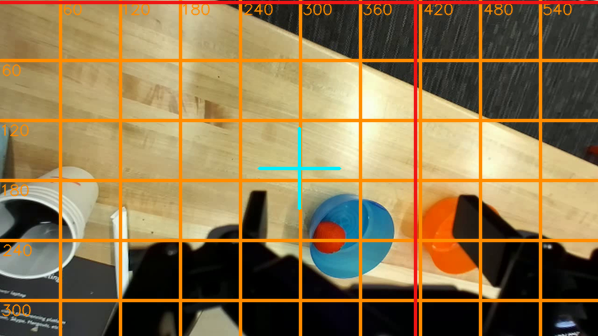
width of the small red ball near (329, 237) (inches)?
Roughly 1.6 inches.

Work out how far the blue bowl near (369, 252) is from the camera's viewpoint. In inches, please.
Roughly 19.5 inches.

